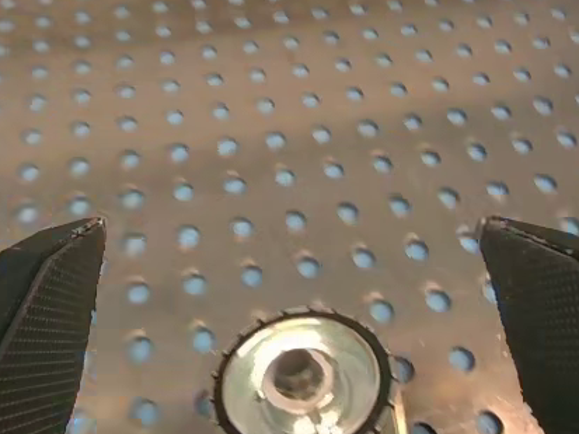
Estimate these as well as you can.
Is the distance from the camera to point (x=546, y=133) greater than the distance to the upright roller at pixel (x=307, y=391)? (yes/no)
Yes
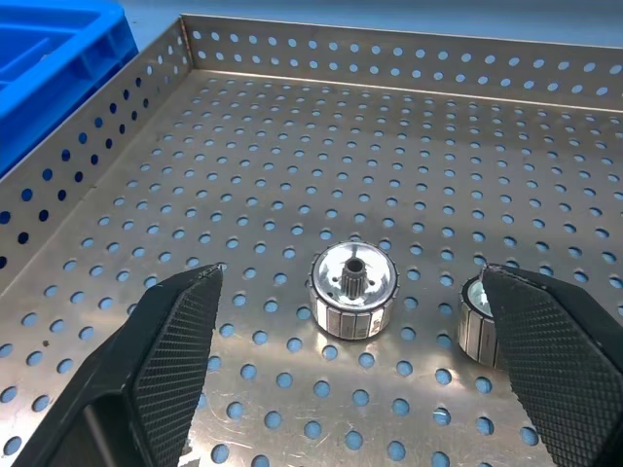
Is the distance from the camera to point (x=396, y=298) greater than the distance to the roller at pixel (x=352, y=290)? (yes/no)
Yes
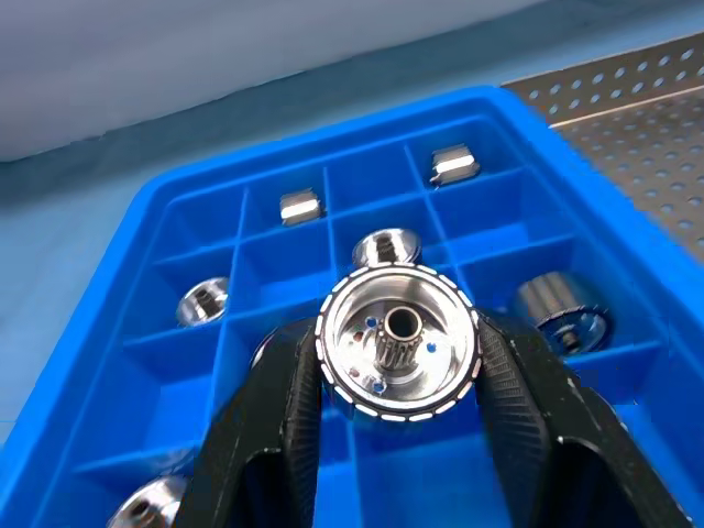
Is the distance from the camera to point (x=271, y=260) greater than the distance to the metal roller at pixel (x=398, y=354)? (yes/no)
Yes
